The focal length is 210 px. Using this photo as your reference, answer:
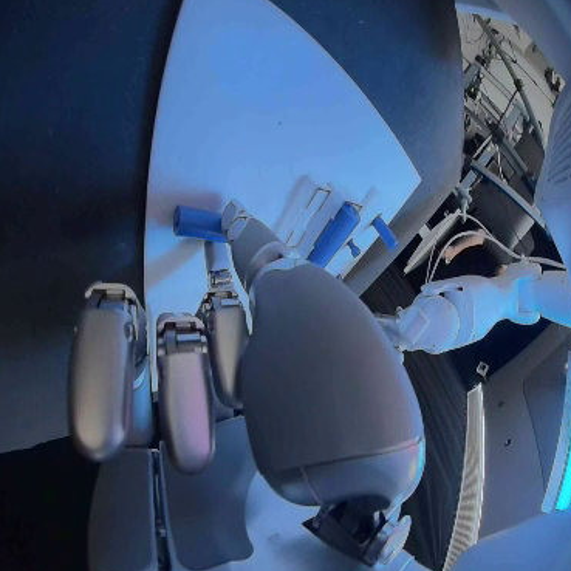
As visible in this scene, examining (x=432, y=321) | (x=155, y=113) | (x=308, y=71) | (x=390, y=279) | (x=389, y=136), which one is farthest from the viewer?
(x=390, y=279)

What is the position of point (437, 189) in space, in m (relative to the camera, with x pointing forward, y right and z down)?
(0.444, 0.399, -0.200)

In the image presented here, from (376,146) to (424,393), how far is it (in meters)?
2.042

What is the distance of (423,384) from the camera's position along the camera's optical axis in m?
1.616

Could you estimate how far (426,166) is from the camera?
292mm

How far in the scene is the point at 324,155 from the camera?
0.482ft

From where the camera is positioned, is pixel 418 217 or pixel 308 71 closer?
pixel 308 71

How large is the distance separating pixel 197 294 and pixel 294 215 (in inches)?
4.01

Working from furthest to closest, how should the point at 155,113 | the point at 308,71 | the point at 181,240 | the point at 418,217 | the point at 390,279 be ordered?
the point at 390,279 > the point at 418,217 > the point at 181,240 > the point at 308,71 > the point at 155,113

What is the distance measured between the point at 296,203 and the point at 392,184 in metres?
0.174

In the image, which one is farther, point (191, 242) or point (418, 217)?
point (418, 217)

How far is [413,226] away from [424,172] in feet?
0.952

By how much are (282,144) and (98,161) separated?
10.3cm

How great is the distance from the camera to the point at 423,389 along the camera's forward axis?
5.197ft

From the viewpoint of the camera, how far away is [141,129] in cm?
6.9

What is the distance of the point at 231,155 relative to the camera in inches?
4.12

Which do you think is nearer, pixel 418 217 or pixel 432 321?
pixel 432 321

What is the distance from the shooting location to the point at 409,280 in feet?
7.051

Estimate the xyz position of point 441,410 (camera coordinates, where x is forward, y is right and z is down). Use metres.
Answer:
(1.606, 1.584, 0.975)

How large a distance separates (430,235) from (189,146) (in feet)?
6.176

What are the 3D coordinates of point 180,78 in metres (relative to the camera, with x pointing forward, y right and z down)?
(0.062, -0.041, -0.070)

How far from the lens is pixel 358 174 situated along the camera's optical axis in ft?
0.626

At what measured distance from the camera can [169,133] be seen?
2.98 inches
